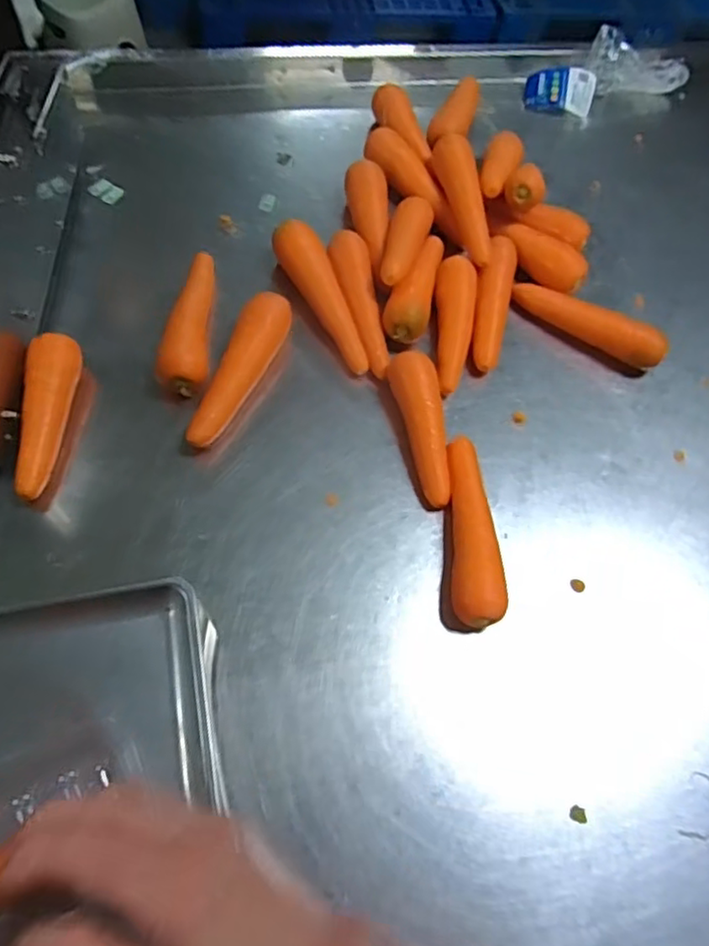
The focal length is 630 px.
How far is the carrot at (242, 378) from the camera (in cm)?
61.1
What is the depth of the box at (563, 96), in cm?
87.1
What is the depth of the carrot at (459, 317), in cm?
67.6
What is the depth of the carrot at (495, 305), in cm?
68.9
